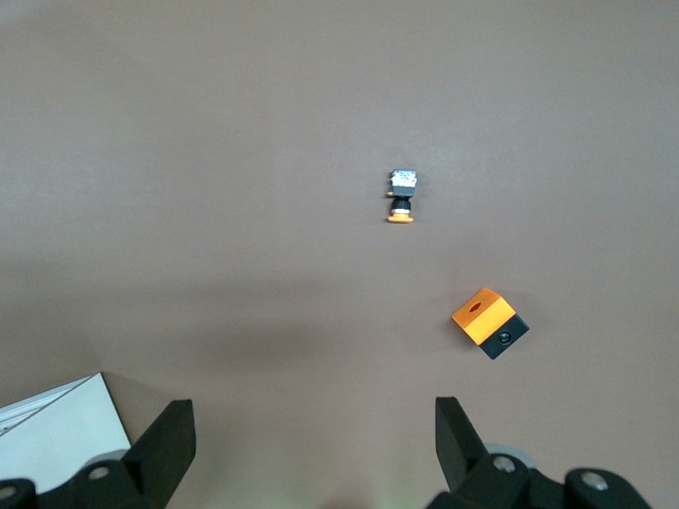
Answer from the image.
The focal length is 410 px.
The camera sees point (505, 352) at a depth of 67 cm.
Taking depth into account, point (332, 23) and point (258, 276) are 40 cm apart.
The distance between the lens and point (372, 49) is 61 cm.
From the viewpoint of this photo, point (25, 331) is 67 cm away.
The z-distance from the camera to point (332, 23) is 61 cm.
Relative to the camera, point (536, 302) sits at a depth of 65 cm.
